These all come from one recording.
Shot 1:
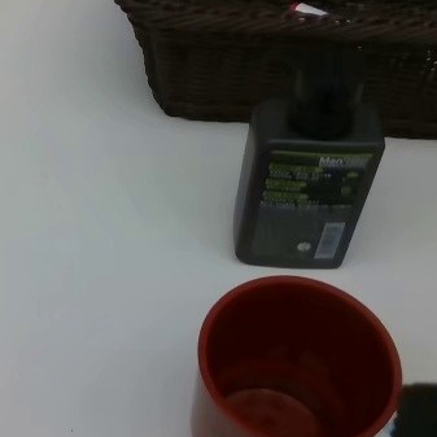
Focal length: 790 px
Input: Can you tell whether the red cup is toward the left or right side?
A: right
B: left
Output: A
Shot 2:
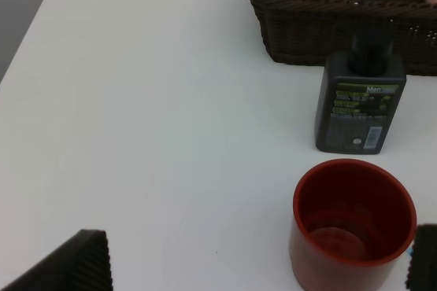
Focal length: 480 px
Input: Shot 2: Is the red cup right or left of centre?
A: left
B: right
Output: B
